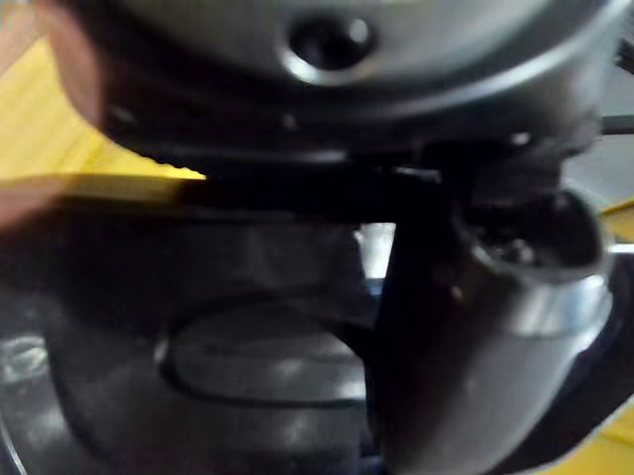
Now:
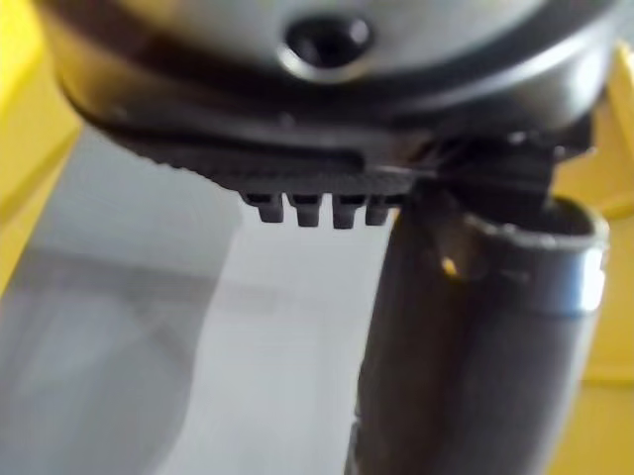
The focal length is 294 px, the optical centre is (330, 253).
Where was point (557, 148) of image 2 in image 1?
on the gripper
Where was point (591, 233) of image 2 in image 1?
on the gripper
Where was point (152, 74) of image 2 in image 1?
on the gripper
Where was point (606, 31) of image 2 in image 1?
on the gripper
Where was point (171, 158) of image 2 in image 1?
on the gripper
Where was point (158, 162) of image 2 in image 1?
on the gripper
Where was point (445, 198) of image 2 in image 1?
on the gripper
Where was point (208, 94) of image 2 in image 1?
on the gripper
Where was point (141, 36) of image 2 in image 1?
on the gripper
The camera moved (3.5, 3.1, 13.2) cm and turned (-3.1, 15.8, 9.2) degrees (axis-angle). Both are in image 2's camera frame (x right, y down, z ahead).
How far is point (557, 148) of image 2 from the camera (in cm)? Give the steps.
In image 1: it moves with the camera, so can't triangulate
Depth by eye ≈ 4.5 cm
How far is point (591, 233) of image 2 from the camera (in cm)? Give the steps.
In image 1: it moves with the camera, so can't triangulate
Depth by eye ≈ 3.8 cm
